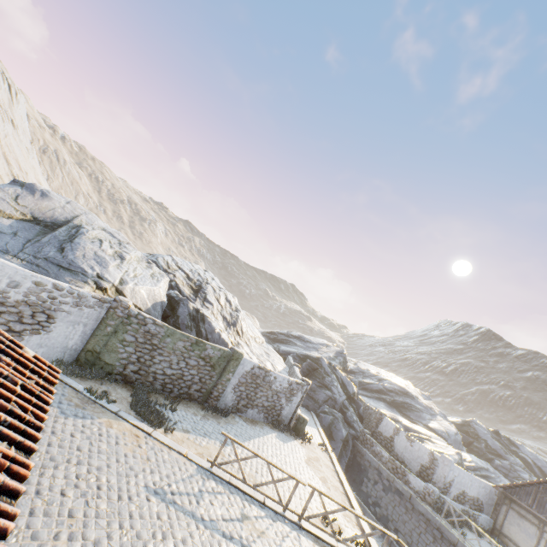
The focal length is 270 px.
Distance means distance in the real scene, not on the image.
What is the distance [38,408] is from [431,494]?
23.1 meters

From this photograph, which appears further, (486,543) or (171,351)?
(486,543)

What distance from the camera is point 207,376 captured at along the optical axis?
14078 mm

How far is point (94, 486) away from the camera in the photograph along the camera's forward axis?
6621 millimetres

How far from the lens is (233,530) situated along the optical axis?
761 cm

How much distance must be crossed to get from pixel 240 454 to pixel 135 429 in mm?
4576

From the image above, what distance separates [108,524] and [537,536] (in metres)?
25.5

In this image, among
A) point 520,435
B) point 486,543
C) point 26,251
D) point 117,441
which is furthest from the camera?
point 520,435

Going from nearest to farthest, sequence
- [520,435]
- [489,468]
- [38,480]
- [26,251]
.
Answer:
[38,480]
[26,251]
[489,468]
[520,435]

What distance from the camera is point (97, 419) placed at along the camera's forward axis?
8945 mm

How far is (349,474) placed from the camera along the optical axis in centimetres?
2230

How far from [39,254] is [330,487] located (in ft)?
54.4

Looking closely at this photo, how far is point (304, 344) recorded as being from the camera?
3572 centimetres

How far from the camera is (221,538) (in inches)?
281

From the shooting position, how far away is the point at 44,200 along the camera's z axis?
46.8 ft

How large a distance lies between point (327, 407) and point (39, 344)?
21987mm

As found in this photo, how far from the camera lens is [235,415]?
49.5 ft

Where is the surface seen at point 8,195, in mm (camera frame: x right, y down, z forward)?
(-12339, -3648, 12758)

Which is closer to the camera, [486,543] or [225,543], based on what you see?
[225,543]

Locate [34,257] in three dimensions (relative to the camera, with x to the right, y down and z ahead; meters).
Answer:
(-9.57, -0.63, 10.95)

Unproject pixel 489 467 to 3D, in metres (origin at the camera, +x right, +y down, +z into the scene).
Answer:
(22.92, 20.65, 29.05)

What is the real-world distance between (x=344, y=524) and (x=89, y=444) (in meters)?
9.87
